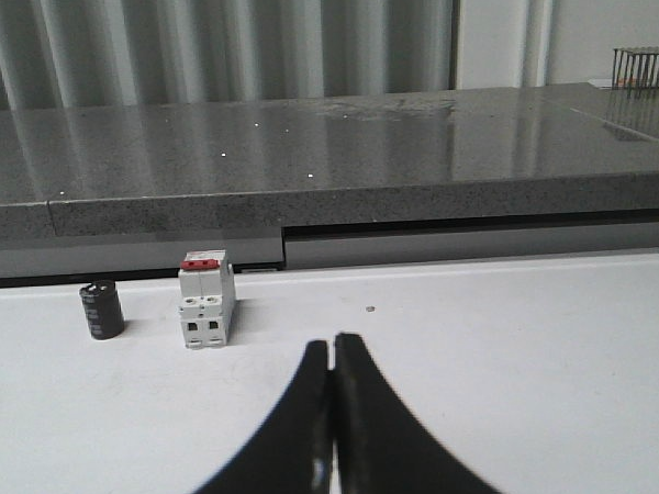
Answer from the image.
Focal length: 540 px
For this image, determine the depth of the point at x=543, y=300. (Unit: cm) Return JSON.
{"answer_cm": 52}

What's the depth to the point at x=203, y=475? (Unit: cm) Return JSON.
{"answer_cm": 35}

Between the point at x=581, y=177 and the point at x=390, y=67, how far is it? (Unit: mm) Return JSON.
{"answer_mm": 605}

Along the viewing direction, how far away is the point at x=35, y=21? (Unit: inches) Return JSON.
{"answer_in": 40}

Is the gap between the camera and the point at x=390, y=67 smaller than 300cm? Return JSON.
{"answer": true}

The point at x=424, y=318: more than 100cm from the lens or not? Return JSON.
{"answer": false}

